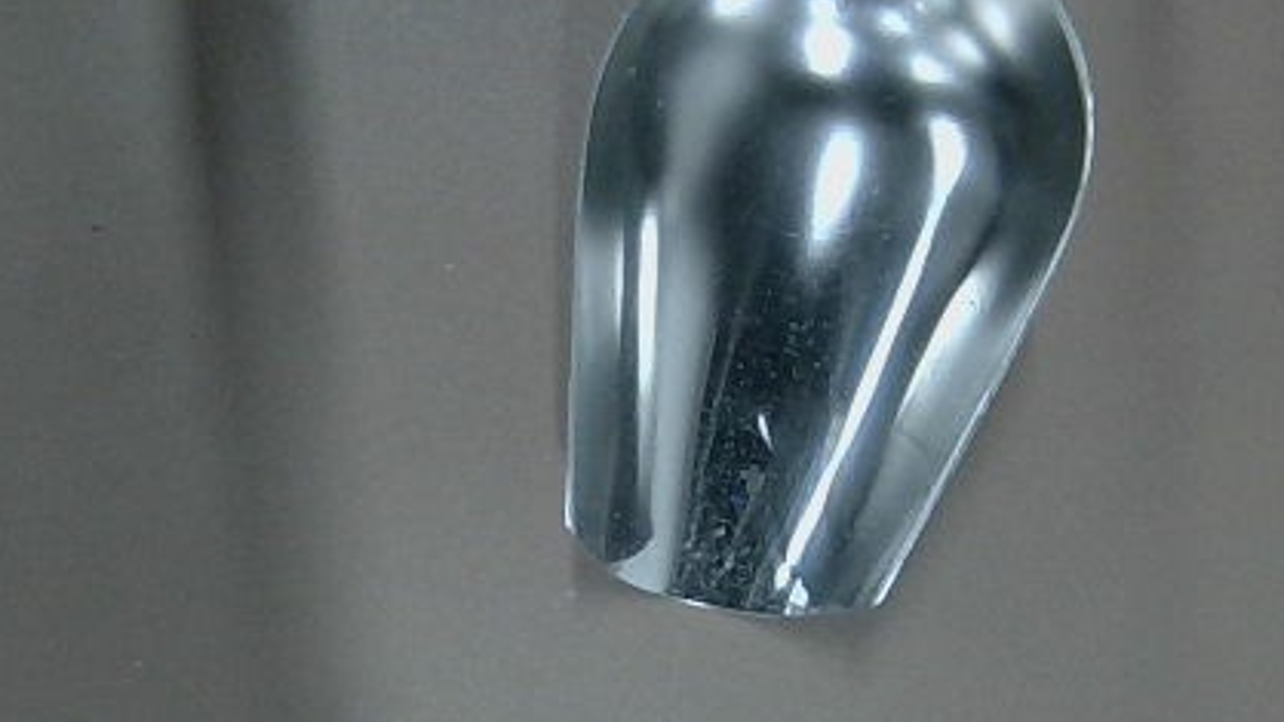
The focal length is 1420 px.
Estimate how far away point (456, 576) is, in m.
0.32
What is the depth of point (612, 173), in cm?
28.9
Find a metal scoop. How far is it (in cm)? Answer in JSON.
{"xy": [843, 133], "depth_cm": 28.4}
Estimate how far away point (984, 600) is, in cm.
32.0
